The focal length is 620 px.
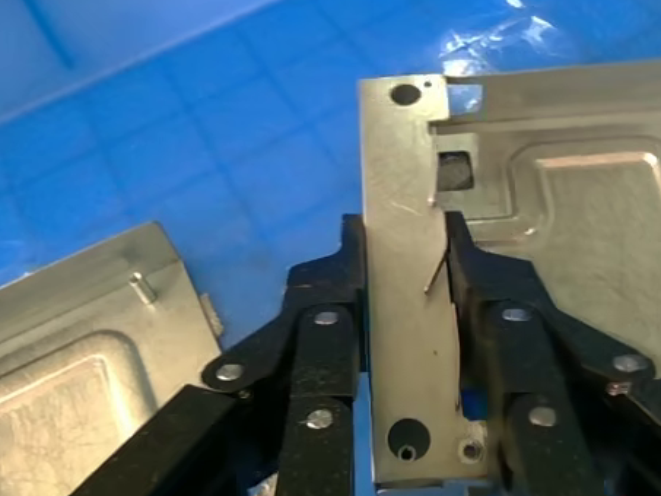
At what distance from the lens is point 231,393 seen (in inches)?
4.13

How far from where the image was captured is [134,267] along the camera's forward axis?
25.5 cm

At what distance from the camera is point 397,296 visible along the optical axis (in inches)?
5.91

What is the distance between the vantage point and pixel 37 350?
0.253m

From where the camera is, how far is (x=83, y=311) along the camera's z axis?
25.8 cm

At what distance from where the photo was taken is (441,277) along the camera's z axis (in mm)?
151

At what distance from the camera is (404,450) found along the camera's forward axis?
13.5 centimetres

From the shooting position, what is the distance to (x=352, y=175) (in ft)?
0.923

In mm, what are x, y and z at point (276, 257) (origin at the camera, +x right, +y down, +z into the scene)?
(-23, 4, 266)

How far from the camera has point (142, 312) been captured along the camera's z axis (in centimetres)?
25.4
